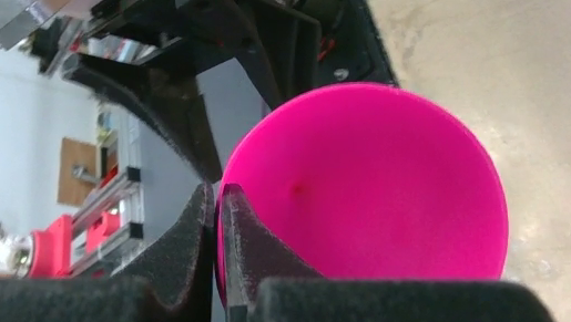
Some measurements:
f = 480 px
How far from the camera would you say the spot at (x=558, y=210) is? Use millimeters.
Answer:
375
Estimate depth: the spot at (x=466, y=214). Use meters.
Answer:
0.146
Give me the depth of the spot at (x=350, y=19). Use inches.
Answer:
21.6
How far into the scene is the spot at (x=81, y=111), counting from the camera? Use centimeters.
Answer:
299.6
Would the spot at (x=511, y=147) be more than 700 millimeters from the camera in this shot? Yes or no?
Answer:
No
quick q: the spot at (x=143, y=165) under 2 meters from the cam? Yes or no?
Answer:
Yes
